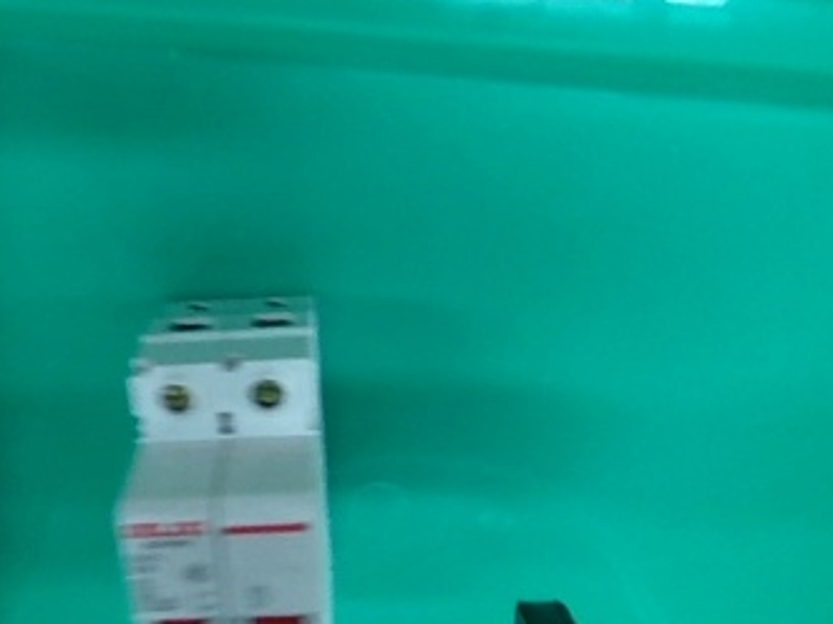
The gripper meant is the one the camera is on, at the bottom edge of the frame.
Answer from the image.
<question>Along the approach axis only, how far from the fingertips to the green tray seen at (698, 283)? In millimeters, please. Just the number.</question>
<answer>65</answer>
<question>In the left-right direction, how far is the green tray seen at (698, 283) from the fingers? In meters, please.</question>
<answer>0.105 right</answer>
